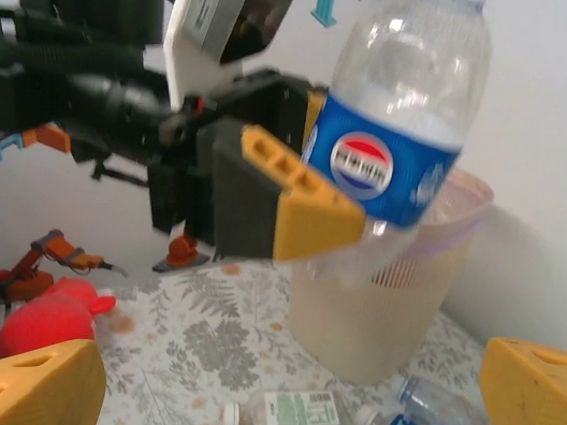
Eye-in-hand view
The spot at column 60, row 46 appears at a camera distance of 225 millimetres.
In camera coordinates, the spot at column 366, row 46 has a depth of 160 millimetres.
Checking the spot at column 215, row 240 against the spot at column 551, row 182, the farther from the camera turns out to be the spot at column 551, row 182.
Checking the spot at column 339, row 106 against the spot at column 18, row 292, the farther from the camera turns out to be the spot at column 18, row 292.
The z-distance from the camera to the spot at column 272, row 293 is 810 millimetres.
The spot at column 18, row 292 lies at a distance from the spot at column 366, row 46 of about 811 millimetres.
